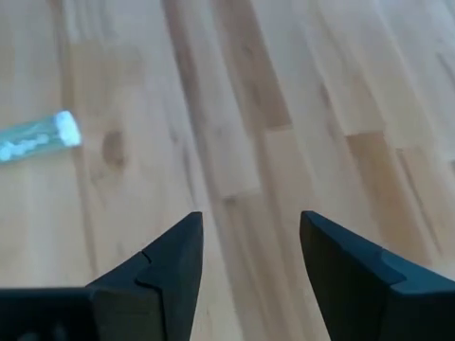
What lateral and vertical jog brings the TCP onto the line toward the pale teal medicine bottle at pixel column 47, row 135 in metres? Just the number. Use signs: + is left and up.
0.141, 0.002
In the direction the gripper is pointing, how far off is the pale teal medicine bottle at pixel column 47, row 135 in metres? Just the number.
0.118
